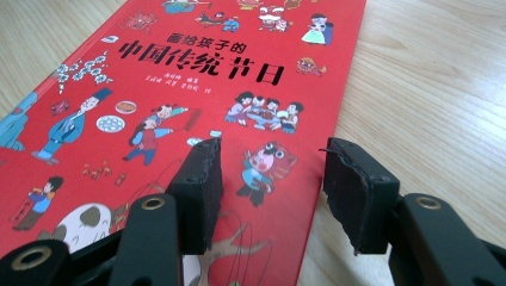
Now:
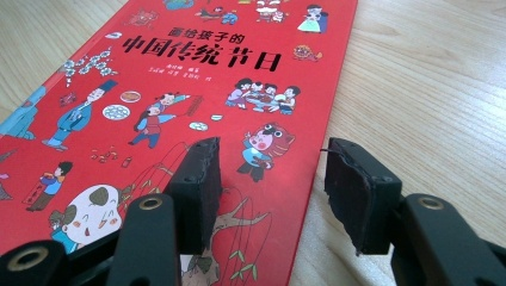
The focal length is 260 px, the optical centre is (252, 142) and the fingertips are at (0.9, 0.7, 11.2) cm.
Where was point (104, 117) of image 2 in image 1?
[98, 129]
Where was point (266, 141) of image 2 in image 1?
[267, 161]
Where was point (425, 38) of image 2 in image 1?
[432, 53]
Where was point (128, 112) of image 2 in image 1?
[123, 124]
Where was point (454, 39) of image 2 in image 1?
[461, 56]
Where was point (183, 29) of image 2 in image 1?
[182, 35]
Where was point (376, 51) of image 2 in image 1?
[382, 66]
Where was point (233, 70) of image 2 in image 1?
[233, 83]
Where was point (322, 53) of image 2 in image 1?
[327, 67]
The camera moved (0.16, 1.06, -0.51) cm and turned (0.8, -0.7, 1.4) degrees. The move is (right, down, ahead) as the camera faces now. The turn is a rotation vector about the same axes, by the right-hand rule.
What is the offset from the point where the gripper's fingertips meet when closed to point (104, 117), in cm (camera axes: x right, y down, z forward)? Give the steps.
Same point in image 1: (98, 129)
Lens distortion: small
Corrected for the turn = (98, 129) rotated by (-0.8, 0.7, -1.4) degrees = (102, 136)
Parallax in y = 136 - 117 = 19 px
Pixels from centre = 136 - 142 = -6 px
Depth = (focal length × move down - pixels from centre × move ahead) / parallax = (260 × 1.06 - (-6) × (-0.51)) / 19 = (275.6 - 3.06) / 19 = 272.54 / 19 = 14.3 cm
Right of the camera = (x - centre x) × depth / focal length = (104 - 252) × 14.3 / 260 = -8.1 cm
Down from the camera = (y - centre y) × depth / focal length = (117 - 142) × 14.3 / 260 = -1.4 cm
Offset = (right, down, depth) - fingertips = (-8.1, -1.4, 14.3) - (0.9, 0.7, 11.2) = (-9.0, -2.1, 3.1) cm
If I closed now, would that point be between the fingertips? no
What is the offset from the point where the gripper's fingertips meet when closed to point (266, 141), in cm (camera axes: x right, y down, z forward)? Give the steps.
Same point in image 1: (267, 161)
Lens distortion: small
Corrected for the turn = (267, 161) rotated by (-0.8, 0.7, -1.4) degrees = (271, 164)
Parallax in y = 164 - 141 = 23 px
Pixels from centre = 164 - 142 = 22 px
Depth = (focal length × move down - pixels from centre × move ahead) / parallax = (260 × 1.06 - 22 × (-0.51)) / 23 = (275.6 - (-11.22)) / 23 = 286.82 / 23 = 12.5 cm
Right of the camera = (x - centre x) × depth / focal length = (266 - 252) × 12.5 / 260 = 0.7 cm
Down from the camera = (y - centre y) × depth / focal length = (141 - 142) × 12.5 / 260 = 0.0 cm
Offset = (right, down, depth) - fingertips = (0.7, 0.0, 12.5) - (0.9, 0.7, 11.2) = (-0.2, -0.7, 1.3) cm
If I closed now, would that point be between the fingertips? maybe
